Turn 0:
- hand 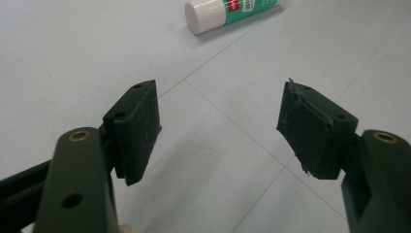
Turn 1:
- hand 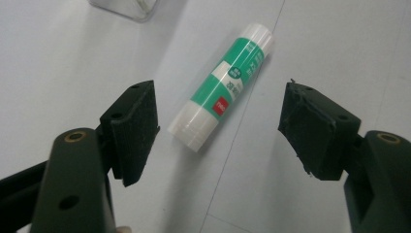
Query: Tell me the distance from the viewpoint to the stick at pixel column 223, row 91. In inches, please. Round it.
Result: approx. 5 inches
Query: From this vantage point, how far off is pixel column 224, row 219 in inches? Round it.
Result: approx. 6 inches
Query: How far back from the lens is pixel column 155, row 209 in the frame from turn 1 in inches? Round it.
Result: approx. 6 inches
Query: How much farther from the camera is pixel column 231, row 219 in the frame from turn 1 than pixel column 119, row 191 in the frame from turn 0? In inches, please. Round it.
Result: 1 inch
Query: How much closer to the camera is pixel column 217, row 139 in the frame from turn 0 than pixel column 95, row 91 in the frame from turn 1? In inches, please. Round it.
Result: 1 inch
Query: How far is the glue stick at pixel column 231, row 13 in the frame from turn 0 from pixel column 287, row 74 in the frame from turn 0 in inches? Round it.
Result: approx. 3 inches
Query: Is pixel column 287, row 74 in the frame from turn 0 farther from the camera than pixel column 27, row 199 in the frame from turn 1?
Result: yes
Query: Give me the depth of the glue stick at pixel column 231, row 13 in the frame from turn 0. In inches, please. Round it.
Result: approx. 7 inches
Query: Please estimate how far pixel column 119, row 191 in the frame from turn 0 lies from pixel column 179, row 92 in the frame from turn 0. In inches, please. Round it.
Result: approx. 3 inches
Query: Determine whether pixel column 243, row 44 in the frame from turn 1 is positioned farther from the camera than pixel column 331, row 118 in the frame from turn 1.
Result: yes
